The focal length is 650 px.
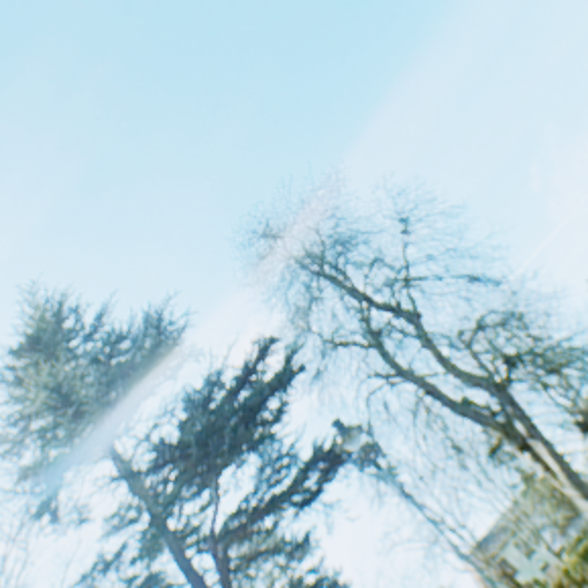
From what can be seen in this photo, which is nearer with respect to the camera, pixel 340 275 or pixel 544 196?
pixel 544 196

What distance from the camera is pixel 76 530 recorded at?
65.3 metres

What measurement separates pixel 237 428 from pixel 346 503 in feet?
40.6

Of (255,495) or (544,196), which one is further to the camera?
(255,495)

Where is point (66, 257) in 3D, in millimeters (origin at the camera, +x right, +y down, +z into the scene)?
(-24116, -4041, 67305)

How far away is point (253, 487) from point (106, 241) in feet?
93.8

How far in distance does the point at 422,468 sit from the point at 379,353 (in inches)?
431

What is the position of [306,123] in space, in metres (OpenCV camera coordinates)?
(1.25, -18.18, 66.91)

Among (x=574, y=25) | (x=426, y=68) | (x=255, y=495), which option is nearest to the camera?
(x=574, y=25)

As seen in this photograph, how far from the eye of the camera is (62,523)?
65.1 metres

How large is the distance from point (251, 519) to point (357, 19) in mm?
50071

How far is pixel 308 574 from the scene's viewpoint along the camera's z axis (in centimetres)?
6549

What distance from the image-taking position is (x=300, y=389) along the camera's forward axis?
68940mm

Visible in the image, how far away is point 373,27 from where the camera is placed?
207 feet

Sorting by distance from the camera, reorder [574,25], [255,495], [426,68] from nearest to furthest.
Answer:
1. [574,25]
2. [426,68]
3. [255,495]

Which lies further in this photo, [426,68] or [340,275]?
[340,275]

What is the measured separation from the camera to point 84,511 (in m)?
65.8

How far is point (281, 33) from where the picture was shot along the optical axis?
6378 cm

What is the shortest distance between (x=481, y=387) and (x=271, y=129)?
3240cm

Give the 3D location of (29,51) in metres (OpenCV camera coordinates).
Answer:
(-27.40, -24.97, 62.01)

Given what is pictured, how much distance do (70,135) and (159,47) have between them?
1327 centimetres

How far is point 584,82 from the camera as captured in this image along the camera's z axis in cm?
5943

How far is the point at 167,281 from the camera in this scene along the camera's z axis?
227 feet
